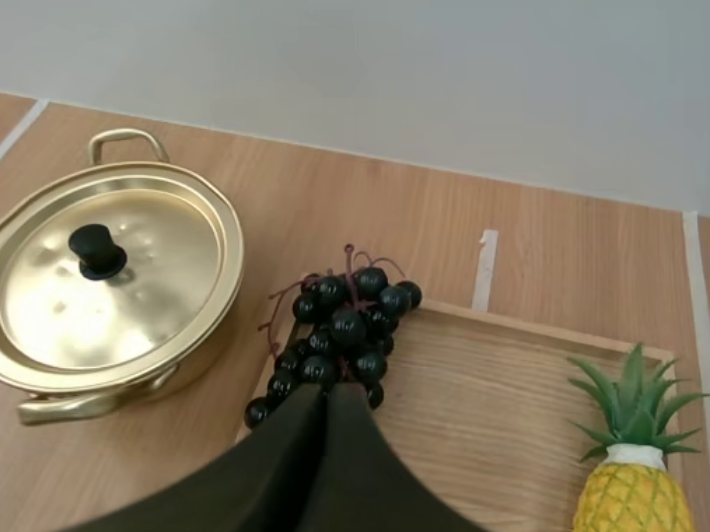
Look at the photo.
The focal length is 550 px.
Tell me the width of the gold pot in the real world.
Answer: I'd say 164mm.
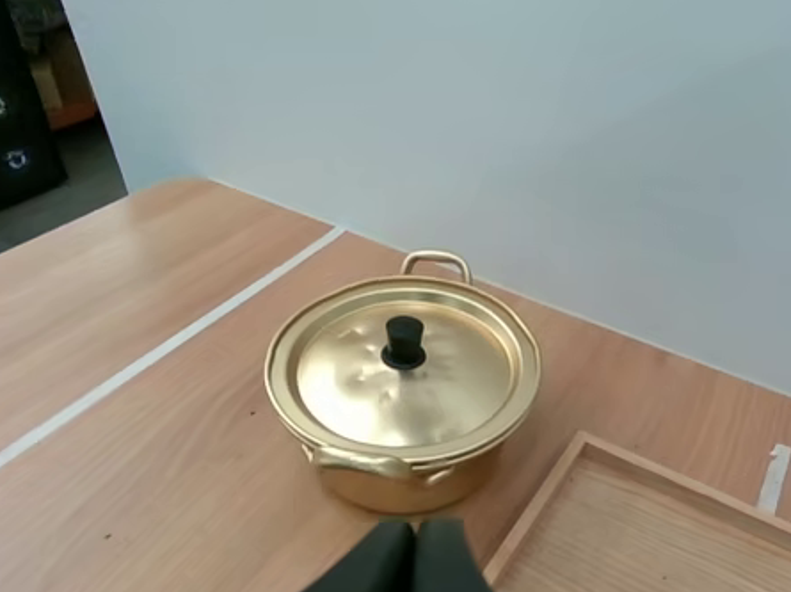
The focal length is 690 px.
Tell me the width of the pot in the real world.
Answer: I'd say 167mm.
